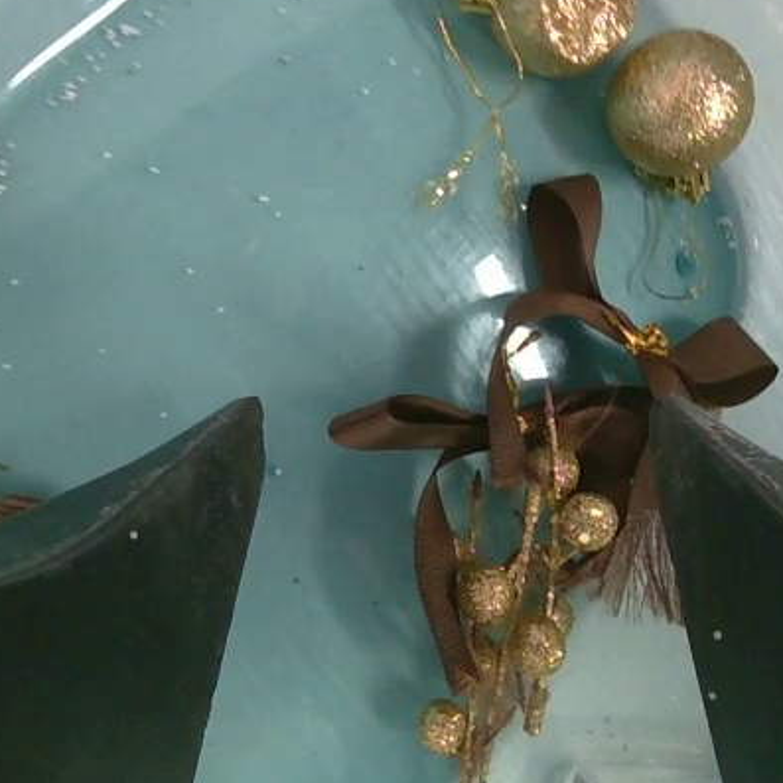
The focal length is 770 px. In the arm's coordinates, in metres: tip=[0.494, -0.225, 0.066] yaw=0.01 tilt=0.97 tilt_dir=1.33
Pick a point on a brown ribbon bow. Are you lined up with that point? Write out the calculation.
Brown ribbon bow: pixel (716, 367)
Spot straight below the gripper: (429, 409)
Offset right in the image ≈ 0.087 m
Offset up in the image ≈ 0.008 m
Image right, in the arm's axes = (cos(yaw), sin(yaw)) = (cos(0.01), sin(0.01)) = (1.000, 0.010)
Image up, in the arm's axes = (-sin(yaw), cos(yaw)) = (-0.010, 1.000)
Move = offset right × image right + offset up × image up = 0.087 × (1.000, 0.010) + 0.008 × (-0.010, 1.000) = (0.087, 0.009) m
Goal = tip + move = (0.494, -0.225) + (0.087, 0.009) = (0.581, -0.216) m
Distance to move = √(0.087² + 0.009²) = 0.087 m
Lined up (within 0.02 m)? 0.087 ≥ 0.02, so no
